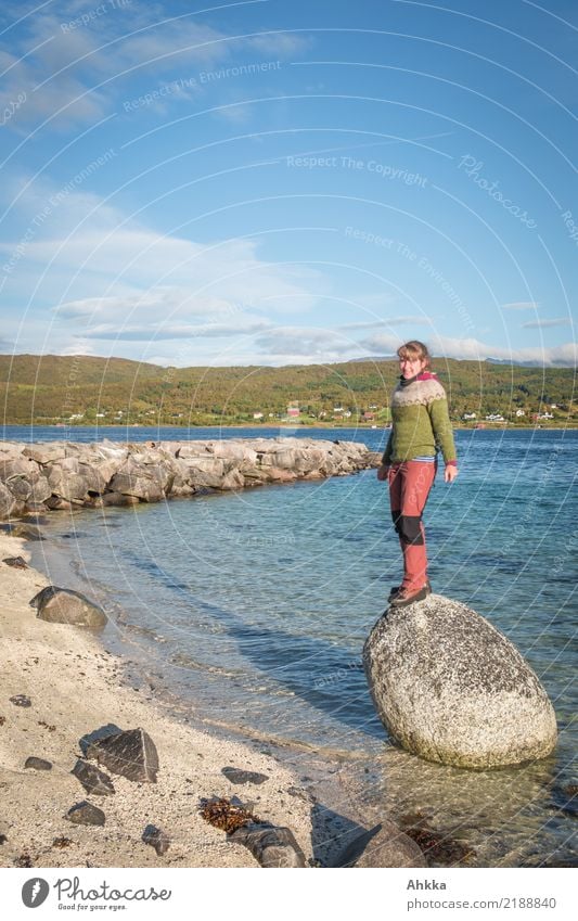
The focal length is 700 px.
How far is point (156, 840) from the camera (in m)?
6.814
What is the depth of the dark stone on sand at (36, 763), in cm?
791.8
